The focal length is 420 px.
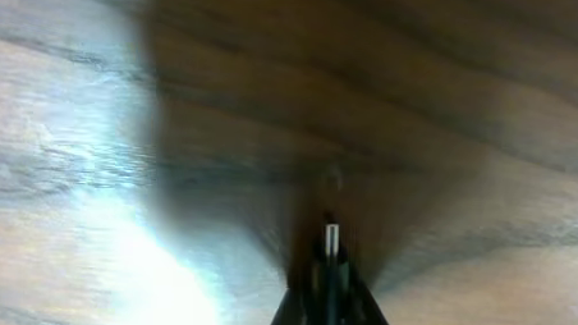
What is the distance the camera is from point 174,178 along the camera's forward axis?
0.254 ft

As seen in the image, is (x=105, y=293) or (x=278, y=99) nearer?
(x=278, y=99)

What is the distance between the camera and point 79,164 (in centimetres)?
7.6

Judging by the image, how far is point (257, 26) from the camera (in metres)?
0.06

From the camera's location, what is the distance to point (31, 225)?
0.271ft

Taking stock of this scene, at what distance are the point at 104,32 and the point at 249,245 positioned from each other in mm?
47

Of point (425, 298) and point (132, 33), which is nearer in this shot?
point (132, 33)

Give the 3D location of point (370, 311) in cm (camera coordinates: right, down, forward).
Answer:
(1.5, 2.8, 7.5)

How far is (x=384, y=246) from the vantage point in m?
0.09

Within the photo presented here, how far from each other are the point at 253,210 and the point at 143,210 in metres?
0.02

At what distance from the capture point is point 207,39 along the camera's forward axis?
6.4 cm

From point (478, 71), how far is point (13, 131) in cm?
7.9

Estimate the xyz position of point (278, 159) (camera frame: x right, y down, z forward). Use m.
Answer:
(-0.002, -0.001, 0.076)

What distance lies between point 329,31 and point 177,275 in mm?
60

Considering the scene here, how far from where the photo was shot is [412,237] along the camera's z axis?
8.7 cm

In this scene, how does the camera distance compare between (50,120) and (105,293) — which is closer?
(50,120)

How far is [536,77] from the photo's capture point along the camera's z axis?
0.07m

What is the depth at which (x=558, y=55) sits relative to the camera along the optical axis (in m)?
0.07

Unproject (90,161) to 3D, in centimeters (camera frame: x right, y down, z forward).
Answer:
(-3.5, 0.0, 7.5)

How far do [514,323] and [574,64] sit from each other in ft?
0.23

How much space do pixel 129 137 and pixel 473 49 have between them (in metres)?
0.06
